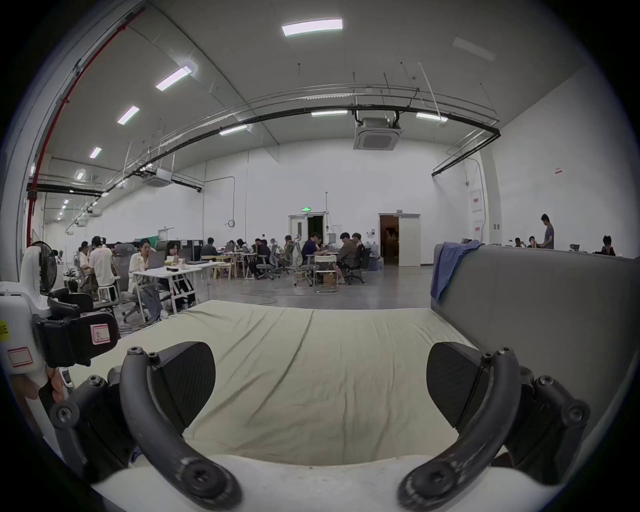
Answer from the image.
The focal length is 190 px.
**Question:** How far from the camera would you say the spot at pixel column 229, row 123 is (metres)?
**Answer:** Approximately 4.941 m.

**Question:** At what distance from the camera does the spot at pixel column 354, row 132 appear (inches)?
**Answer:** About 257.4 in from the camera.

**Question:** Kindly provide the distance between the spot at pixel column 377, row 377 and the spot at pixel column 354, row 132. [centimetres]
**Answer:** Just about 812.5 cm.

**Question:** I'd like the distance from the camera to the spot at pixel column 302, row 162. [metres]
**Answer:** Around 7.321 m.

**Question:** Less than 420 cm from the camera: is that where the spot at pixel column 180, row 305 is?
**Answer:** Yes.

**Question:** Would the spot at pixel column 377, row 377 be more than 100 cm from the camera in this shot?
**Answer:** No.

